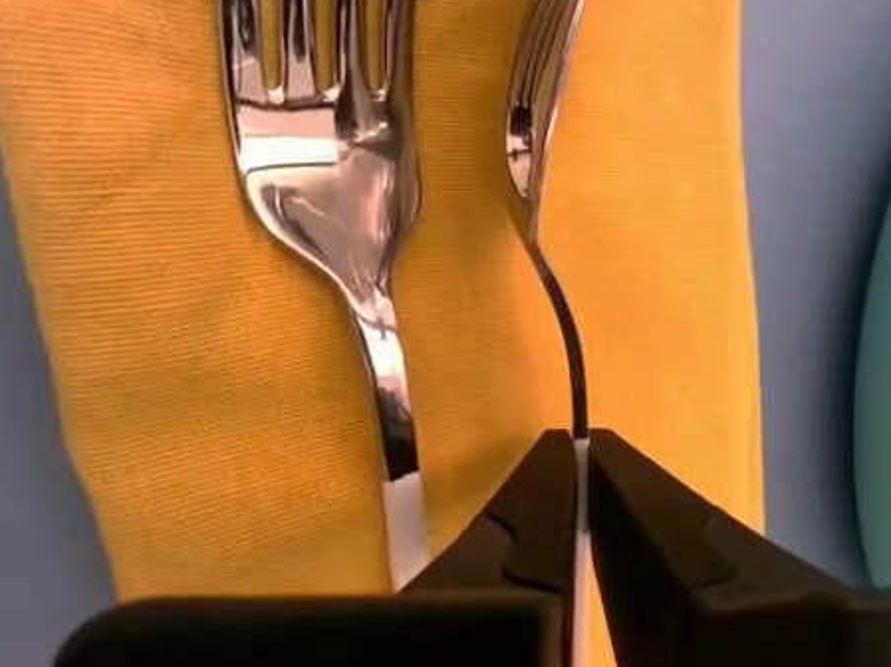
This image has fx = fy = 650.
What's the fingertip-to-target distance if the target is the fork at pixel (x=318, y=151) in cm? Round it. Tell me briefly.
My estimate: 6 cm.
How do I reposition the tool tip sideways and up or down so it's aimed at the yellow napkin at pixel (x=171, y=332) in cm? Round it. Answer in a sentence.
Move the gripper 5 cm left and 3 cm up.
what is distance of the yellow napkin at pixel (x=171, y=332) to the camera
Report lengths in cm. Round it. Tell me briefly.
Depth: 8 cm.
